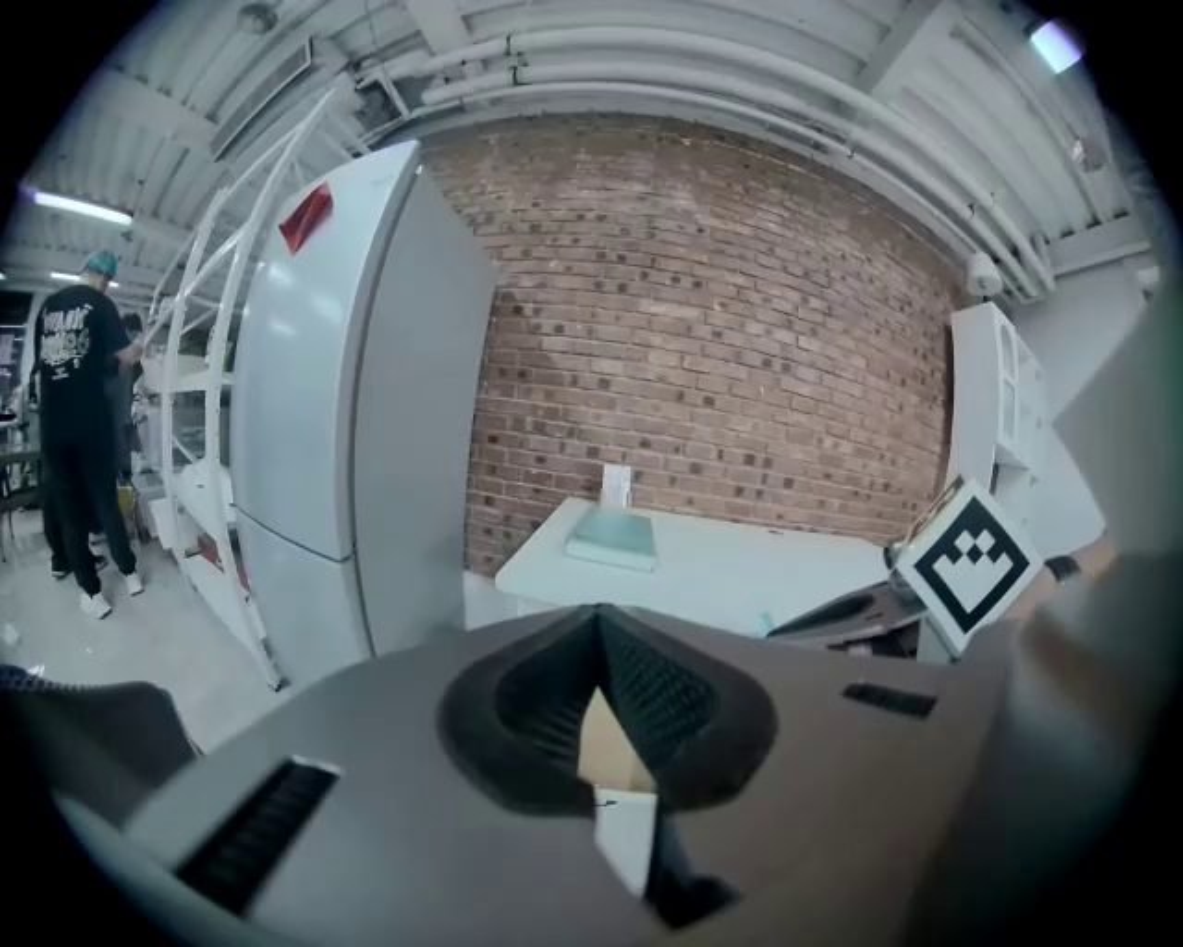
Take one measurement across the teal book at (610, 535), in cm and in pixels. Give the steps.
Physical span ≈ 16.9 cm
Edges: (572, 528), (655, 545)
Span in the image = √((655 − 572)² + (545 − 528)²) = 85 px
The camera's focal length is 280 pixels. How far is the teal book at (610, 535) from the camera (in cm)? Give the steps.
Depth = focal length × physical span ÷ span in the image = 280 × 16.9 ÷ 85 = 55.7 cm
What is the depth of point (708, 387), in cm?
88.6
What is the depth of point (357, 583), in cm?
45.3
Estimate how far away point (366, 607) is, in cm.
47.9
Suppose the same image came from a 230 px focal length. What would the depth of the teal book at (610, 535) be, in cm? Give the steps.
Depth = focal length × physical span ÷ span in the image = 230 × 16.9 ÷ 85 = 45.7 cm
